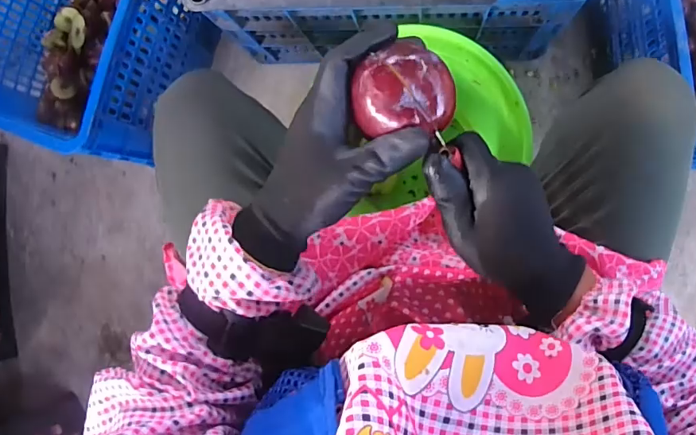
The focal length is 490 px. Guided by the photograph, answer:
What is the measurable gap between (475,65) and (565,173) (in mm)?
204

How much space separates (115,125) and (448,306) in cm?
50.3

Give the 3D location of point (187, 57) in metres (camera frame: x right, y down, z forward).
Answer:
(-0.281, -0.261, 0.772)

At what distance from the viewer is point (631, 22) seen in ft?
1.919

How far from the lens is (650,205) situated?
394mm

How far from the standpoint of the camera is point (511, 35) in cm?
65.8

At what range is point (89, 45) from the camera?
2.568 ft

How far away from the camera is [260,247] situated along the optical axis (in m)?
0.344

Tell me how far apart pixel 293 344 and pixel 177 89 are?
0.959 ft

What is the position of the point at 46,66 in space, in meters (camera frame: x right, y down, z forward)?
(-0.598, -0.259, 0.788)

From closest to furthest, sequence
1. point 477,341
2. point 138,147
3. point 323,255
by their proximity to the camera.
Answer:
1. point 477,341
2. point 323,255
3. point 138,147

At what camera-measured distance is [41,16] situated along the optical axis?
74.5 centimetres

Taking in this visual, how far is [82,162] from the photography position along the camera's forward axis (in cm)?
87.0

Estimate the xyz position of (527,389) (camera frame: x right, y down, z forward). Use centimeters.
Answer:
(10.6, 11.0, 27.5)

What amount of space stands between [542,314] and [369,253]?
0.178m

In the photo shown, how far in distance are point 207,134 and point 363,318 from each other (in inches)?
9.27

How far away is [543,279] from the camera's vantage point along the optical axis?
31.0cm

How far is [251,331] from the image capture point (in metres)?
0.382

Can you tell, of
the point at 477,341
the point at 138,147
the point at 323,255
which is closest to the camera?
the point at 477,341

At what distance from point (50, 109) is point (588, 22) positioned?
1036 millimetres

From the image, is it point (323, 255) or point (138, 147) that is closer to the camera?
point (323, 255)

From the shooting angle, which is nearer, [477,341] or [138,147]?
[477,341]
